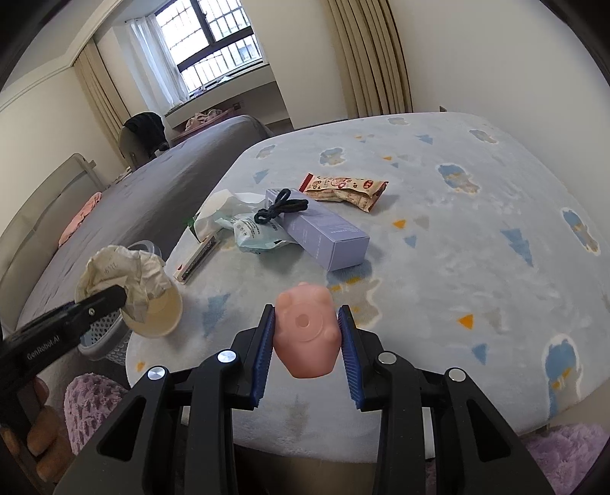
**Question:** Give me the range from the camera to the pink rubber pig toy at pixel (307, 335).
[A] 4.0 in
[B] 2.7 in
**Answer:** A

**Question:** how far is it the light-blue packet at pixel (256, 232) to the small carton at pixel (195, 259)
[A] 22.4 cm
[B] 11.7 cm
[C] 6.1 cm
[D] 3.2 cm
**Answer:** B

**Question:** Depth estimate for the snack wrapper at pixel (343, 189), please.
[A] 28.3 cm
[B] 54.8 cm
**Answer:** A

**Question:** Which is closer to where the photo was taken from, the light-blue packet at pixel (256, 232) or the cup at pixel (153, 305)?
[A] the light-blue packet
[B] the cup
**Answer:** B

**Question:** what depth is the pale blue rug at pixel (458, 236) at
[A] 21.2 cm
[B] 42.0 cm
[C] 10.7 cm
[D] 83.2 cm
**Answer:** A

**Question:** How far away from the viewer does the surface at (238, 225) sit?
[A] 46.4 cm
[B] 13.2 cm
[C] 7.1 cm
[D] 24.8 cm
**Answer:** D

